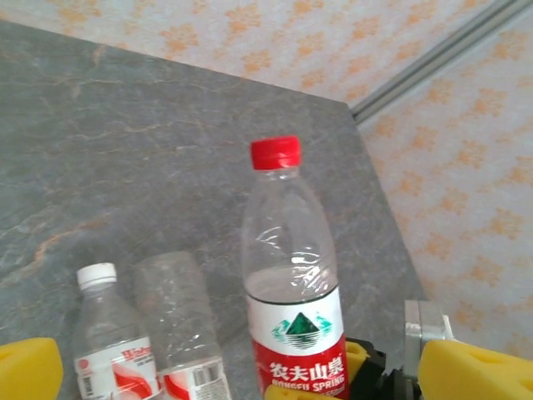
Prompt: Compared to the white-capped bottle located at (113, 356), is the red-capped bottle located at (289, 264) more to the left or to the right in this photo?
Response: right

Prompt: In the image, which vertical direction moves the gripper away from the white-capped bottle located at (113, 356)?
Response: up

Prompt: In the image, should the white-capped bottle located at (113, 356) move up or down to reach the red-capped bottle located at (289, 264)?
Response: up

